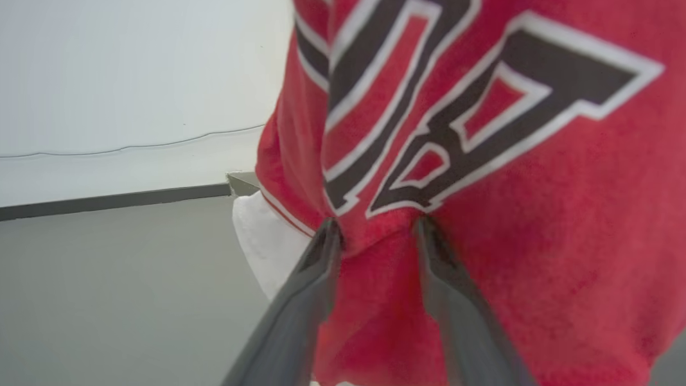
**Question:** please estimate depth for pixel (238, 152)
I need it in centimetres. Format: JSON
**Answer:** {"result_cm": 101.9}

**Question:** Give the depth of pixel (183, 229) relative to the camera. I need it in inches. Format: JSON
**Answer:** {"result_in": 36.0}

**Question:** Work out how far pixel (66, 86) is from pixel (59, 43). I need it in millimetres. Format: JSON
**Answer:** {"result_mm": 108}

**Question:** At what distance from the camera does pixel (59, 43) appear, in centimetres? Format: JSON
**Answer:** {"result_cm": 78.5}

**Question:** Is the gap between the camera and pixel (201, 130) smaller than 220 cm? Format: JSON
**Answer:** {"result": true}

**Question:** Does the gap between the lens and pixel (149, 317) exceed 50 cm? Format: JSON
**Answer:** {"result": true}

